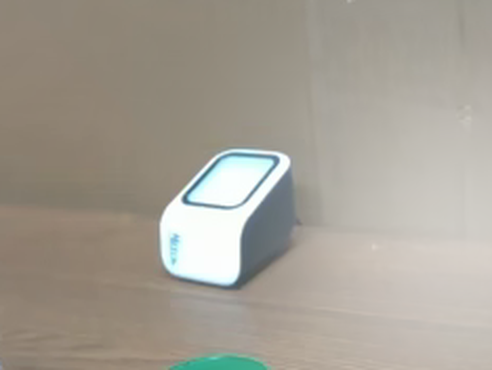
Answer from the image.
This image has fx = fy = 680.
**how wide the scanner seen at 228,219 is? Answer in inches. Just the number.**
4.9

